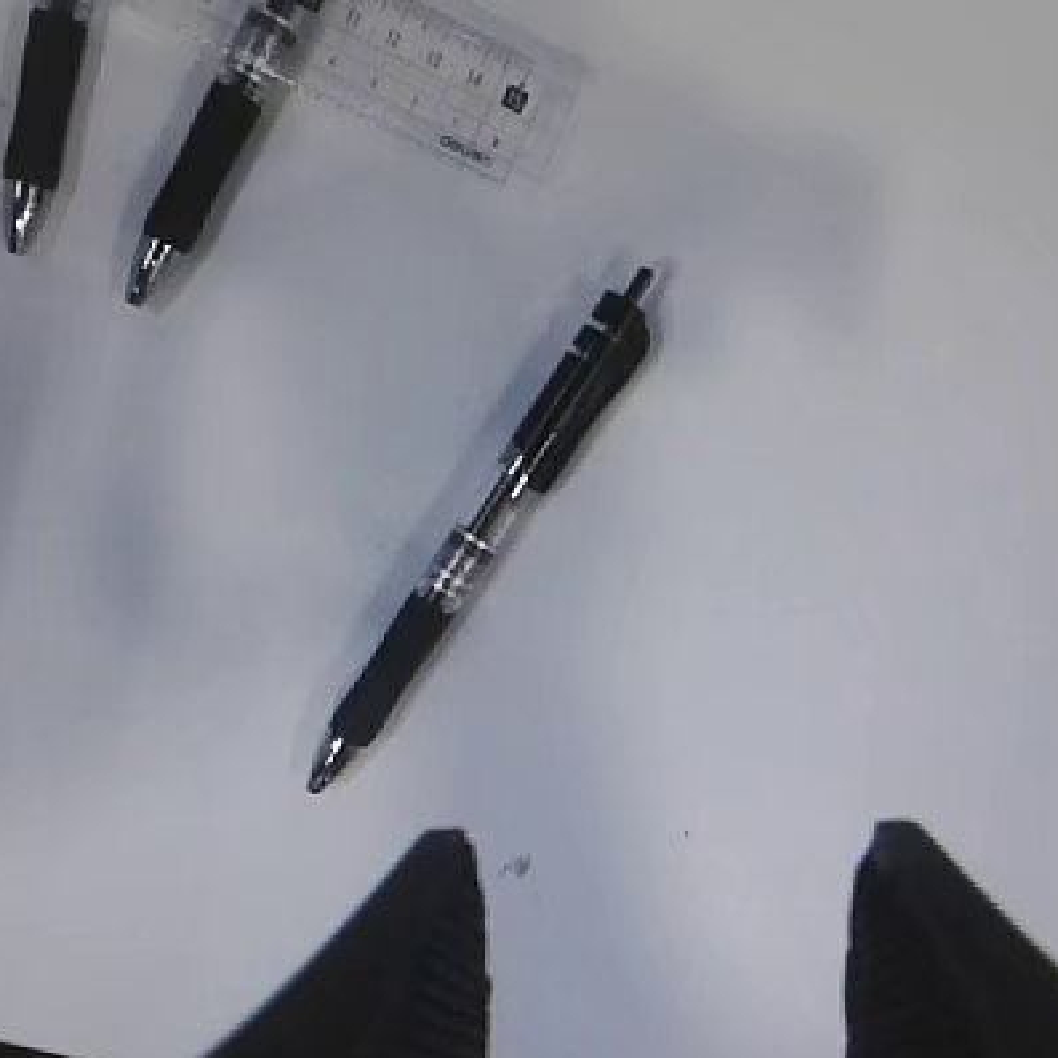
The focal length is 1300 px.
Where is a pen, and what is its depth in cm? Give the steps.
Pixel: (608, 347)
Endpoints: (326, 785), (655, 277)
Span in pixels = √((655 - 326)² + (785 - 277)²) = 605 px
Real span ≈ 14.4 cm
Distance from the camera = focal length × real span / span in pixels = 1300 × 14.4 / 605 = 30.9 cm
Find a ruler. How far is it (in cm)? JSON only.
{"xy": [438, 73], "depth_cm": 30.0}
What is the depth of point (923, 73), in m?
0.308
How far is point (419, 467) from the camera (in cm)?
31.5
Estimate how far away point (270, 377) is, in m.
0.312
